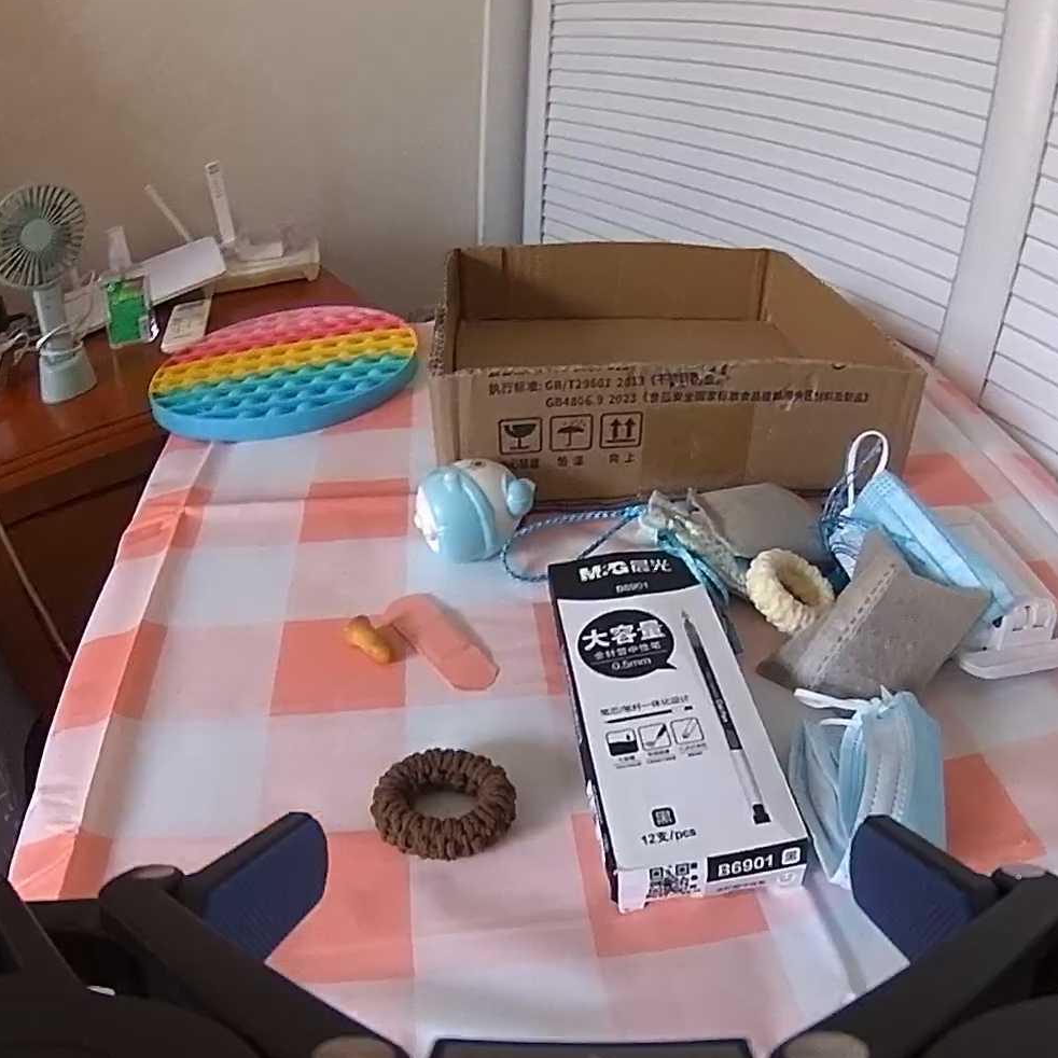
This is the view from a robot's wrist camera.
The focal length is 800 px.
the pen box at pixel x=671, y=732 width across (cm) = 6.5
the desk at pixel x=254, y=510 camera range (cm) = 39.5
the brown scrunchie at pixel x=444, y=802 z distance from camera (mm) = 271
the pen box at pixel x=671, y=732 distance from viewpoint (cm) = 27.4
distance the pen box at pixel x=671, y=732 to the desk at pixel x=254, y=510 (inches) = 10.1
